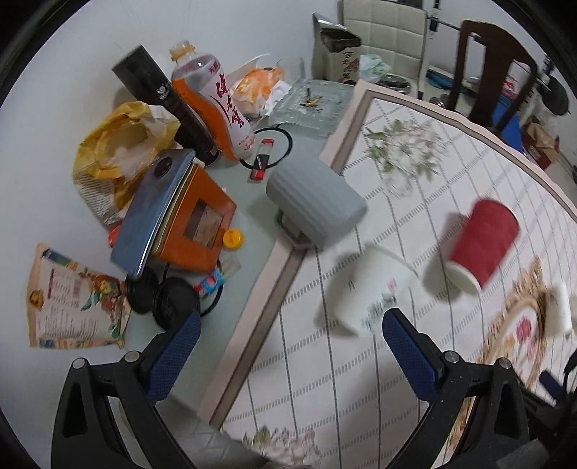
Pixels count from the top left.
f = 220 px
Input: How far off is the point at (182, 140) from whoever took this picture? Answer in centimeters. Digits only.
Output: 30.6
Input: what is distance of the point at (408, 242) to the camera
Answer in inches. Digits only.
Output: 10.8
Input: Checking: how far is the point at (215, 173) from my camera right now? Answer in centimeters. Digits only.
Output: 37.7
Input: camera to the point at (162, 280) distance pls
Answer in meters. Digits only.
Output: 0.322
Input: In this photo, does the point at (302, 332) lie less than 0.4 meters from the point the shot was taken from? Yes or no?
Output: Yes
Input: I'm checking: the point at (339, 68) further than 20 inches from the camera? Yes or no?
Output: Yes
